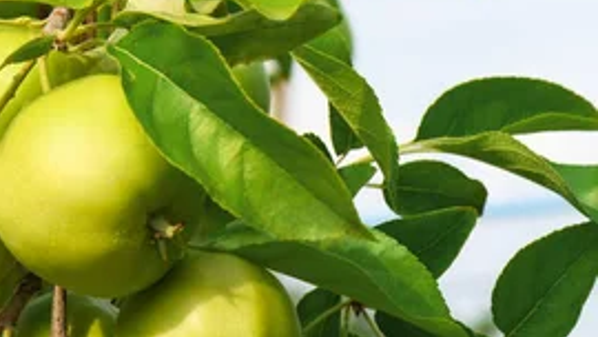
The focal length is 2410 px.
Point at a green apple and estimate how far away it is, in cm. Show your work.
Pixel: (89, 193)
Edge pixels: (32, 105), (147, 284)
Size in pixels = √((147 − 32)² + (284 − 105)²) = 213 px
Real size ≈ 6.5 cm
Distance from the camera = focal length × real size / size in pixels = 2410 × 6.5 / 213 = 73.5 cm
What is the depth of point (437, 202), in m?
0.871
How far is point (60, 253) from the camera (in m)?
0.744
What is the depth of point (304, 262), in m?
0.768
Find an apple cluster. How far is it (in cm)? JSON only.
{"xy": [122, 331], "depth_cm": 78.5}
